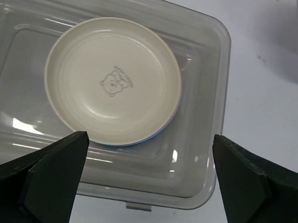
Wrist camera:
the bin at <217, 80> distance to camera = 367 millimetres.
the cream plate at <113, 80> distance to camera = 371 millimetres.
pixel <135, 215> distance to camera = 384 millimetres.
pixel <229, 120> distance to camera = 450 millimetres.
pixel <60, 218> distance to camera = 112 millimetres.
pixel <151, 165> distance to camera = 403 millimetres.
